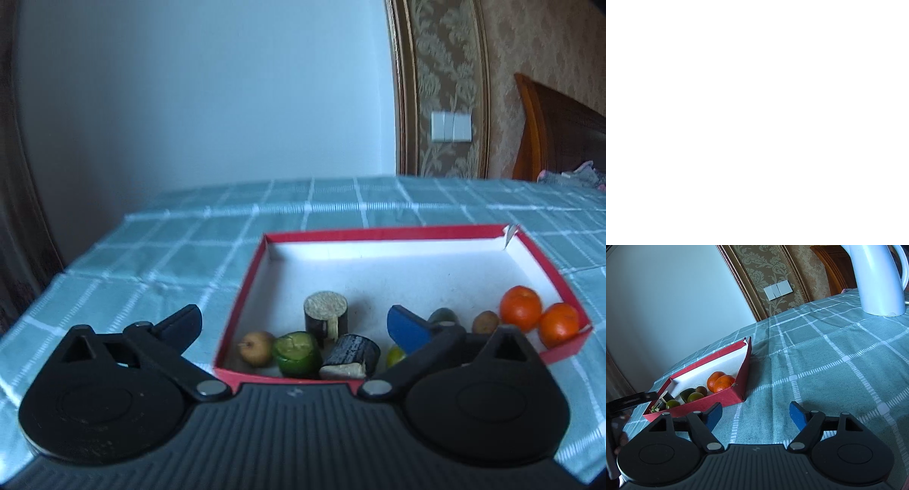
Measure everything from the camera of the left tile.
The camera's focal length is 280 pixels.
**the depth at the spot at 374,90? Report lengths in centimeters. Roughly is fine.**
73 cm.

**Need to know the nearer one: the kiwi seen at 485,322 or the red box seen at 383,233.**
The kiwi is nearer.

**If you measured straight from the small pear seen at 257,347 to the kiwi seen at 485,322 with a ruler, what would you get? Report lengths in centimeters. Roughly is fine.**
Close to 18 cm.

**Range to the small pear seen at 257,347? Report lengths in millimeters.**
The camera is 188 mm from the small pear seen at 257,347.

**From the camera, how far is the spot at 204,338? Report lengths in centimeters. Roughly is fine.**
The camera is 23 cm from the spot at 204,338.

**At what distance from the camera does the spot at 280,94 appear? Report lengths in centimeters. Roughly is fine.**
72 cm, roughly.

